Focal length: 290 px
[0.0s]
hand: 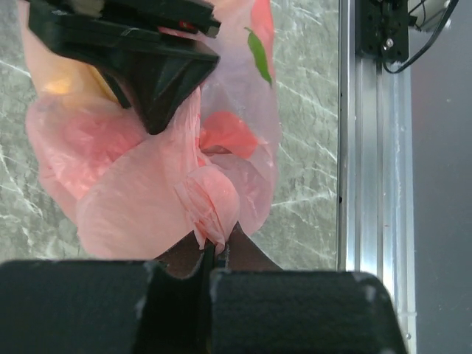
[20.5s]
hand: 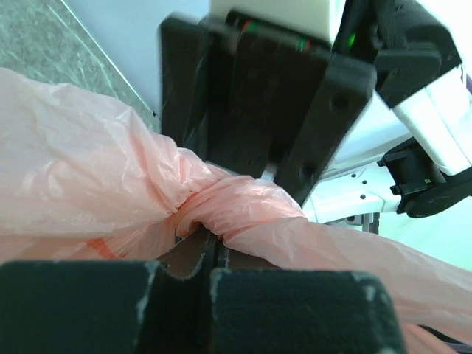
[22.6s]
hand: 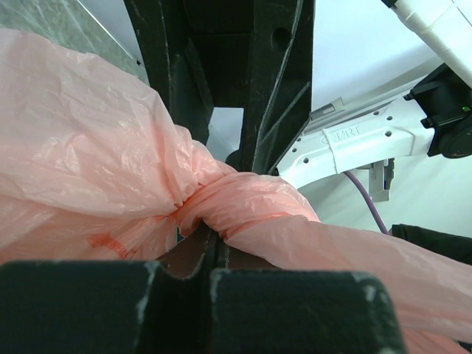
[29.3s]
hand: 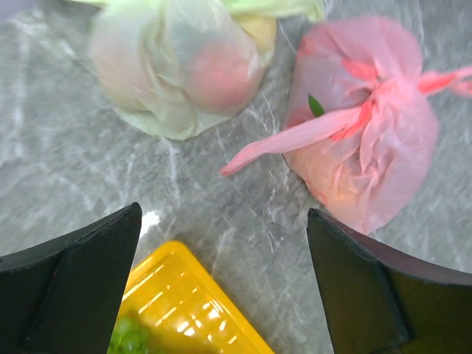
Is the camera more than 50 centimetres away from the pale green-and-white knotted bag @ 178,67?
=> no
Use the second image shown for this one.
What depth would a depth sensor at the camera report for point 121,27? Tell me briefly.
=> Maybe 51.3 centimetres.
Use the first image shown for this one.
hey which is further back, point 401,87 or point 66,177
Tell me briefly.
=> That's point 401,87.
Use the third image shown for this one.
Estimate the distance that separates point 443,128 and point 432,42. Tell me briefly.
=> Straight line: 11.3 centimetres.
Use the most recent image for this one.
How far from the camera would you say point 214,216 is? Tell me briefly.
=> Estimated at 38.2 centimetres.
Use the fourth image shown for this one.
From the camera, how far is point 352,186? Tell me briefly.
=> That's 34.0 centimetres.
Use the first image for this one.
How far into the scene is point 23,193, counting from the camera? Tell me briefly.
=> About 26.6 centimetres from the camera.
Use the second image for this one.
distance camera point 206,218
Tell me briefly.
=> 10.3 centimetres.
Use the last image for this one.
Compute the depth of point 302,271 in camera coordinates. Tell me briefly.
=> Looks like 39.5 centimetres.
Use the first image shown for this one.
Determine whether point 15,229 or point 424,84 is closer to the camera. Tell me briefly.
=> Looks like point 15,229.
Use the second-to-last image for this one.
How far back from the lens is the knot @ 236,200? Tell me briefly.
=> Somewhere near 10.2 centimetres.
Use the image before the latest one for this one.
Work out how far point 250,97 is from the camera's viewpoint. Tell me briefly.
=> 12.1 centimetres or so.
